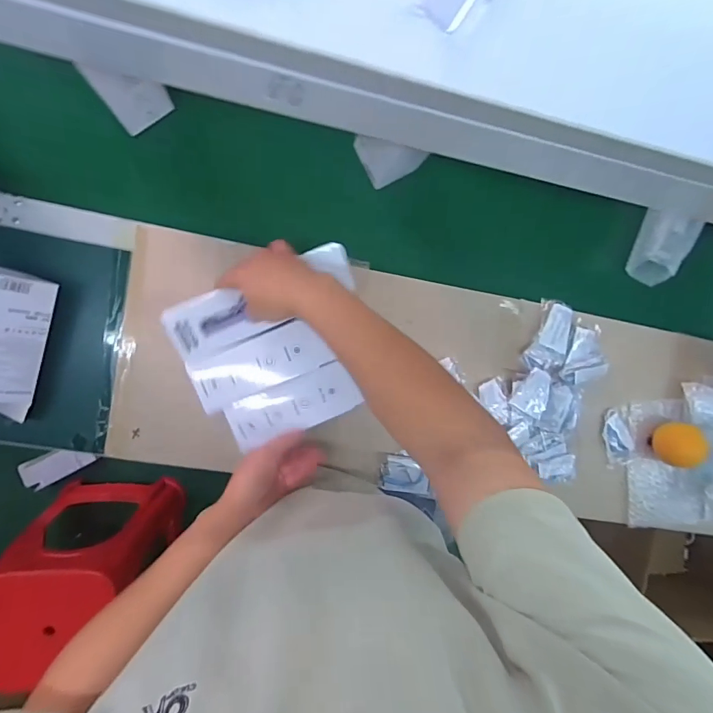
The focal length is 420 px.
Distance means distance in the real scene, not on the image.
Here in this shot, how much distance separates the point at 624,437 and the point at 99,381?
85.3 centimetres

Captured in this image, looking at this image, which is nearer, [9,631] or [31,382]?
[31,382]

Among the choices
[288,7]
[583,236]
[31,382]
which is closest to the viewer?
[288,7]

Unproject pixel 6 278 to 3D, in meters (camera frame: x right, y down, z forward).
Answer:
(-0.423, -0.094, 0.494)

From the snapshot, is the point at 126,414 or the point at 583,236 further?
the point at 583,236

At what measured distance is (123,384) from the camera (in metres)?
0.599

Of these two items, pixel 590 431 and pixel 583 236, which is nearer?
pixel 590 431

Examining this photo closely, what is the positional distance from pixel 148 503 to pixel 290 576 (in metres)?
1.238

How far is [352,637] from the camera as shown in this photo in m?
0.259

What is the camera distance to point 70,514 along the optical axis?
53.09 inches

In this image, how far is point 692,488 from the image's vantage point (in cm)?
75.7

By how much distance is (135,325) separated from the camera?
23.50 inches

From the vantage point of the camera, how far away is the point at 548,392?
67.0cm

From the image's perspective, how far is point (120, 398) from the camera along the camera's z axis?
0.599 meters

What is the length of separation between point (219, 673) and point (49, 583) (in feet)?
3.518

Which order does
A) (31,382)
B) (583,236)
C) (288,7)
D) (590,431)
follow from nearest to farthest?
(288,7) < (31,382) < (590,431) < (583,236)

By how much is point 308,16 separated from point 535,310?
0.607 m

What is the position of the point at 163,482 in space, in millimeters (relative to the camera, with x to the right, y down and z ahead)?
(-648, 426, 1379)

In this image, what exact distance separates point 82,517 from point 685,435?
1663 mm

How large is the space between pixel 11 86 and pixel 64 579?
1.075m

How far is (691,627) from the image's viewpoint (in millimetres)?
1615

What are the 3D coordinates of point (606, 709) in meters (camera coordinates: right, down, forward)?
(0.112, 0.159, 0.190)

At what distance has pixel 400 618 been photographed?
263mm
